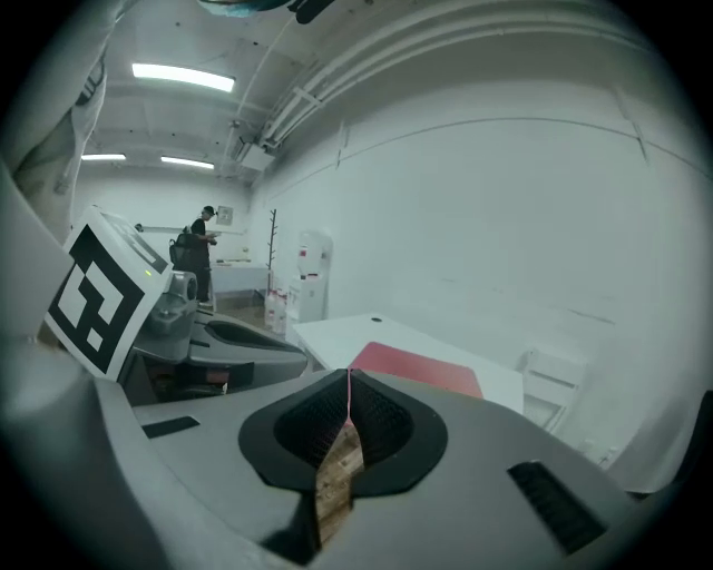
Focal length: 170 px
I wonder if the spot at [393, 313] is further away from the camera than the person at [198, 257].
No
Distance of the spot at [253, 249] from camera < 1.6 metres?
No
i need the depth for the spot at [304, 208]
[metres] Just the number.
1.94
